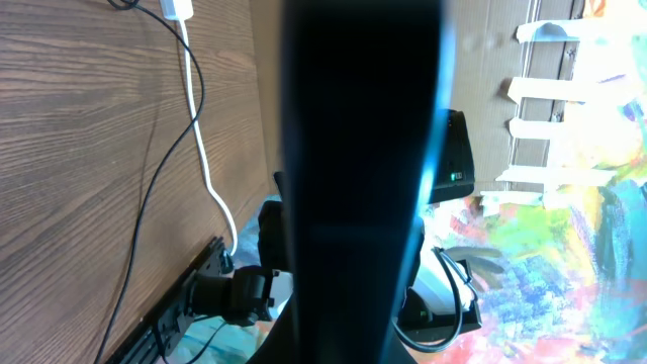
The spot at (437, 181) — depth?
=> About 25.5 cm
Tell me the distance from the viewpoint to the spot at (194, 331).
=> About 55.3 cm
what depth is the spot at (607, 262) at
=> About 101.8 cm
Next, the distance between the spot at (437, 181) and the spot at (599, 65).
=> About 92.1 cm
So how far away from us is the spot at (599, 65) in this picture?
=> About 85.0 cm
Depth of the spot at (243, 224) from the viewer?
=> About 84.6 cm
